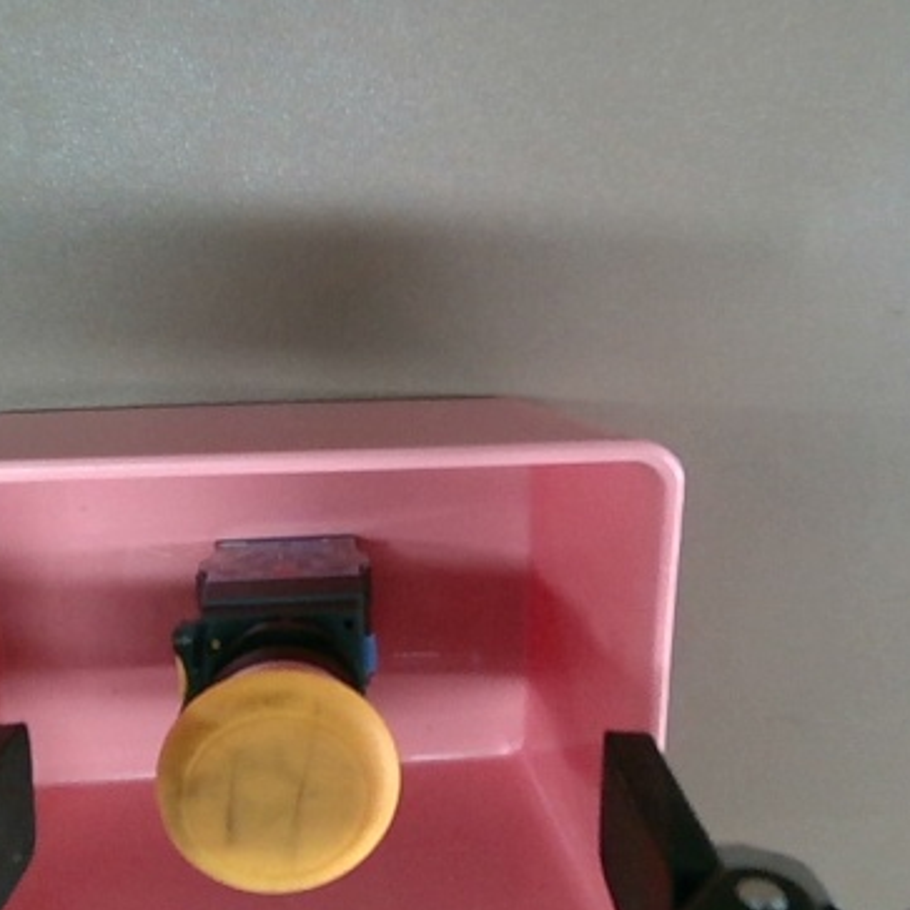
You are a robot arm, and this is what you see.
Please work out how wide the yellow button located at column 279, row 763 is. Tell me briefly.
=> Edge to edge, the yellow button located at column 279, row 763 spans 3.7 centimetres.
